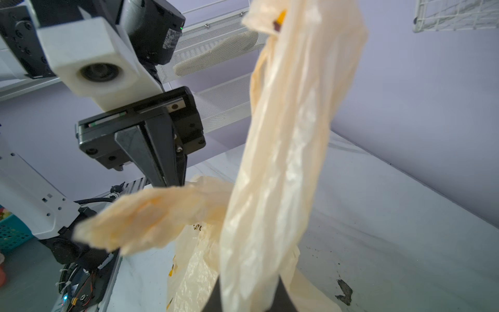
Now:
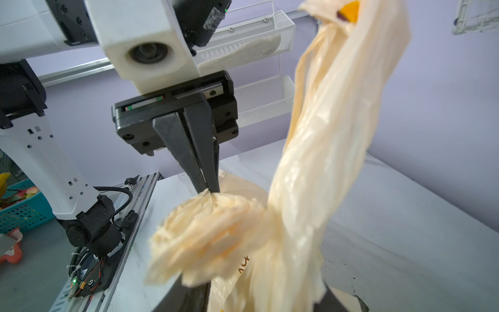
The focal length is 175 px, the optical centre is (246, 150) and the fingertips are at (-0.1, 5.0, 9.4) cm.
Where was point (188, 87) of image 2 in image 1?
[150, 102]
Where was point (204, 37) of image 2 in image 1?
[166, 56]
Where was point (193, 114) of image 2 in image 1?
[154, 125]
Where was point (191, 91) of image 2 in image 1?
[154, 106]
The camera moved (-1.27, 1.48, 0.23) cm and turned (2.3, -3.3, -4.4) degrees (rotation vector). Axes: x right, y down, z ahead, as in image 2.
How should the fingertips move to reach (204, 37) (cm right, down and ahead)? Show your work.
In image 1: (166, 56)
Lens distortion: small, but non-square pixels can throw off triangulation
Depth ≈ 18.4 cm
Right of the camera ≈ -4.4 cm
Down from the camera ≈ -11.1 cm
Offset = (right, down, depth) - fingertips = (-4.4, -11.1, 18.4) - (-0.1, 5.0, 9.4) = (-4.3, -16.1, 9.0) cm
Is that point where the fingertips would close? no
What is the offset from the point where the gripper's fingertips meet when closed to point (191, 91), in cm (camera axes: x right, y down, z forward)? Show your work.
In image 1: (154, 106)
Lens distortion: small, but non-square pixels can throw off triangulation
Depth ≈ 15.4 cm
Right of the camera ≈ -4.8 cm
Down from the camera ≈ -4.9 cm
Offset = (right, down, depth) - fingertips = (-4.8, -4.9, 15.4) - (-0.1, 5.0, 9.4) = (-4.7, -9.9, 6.0) cm
Is that point where the fingertips would close? no
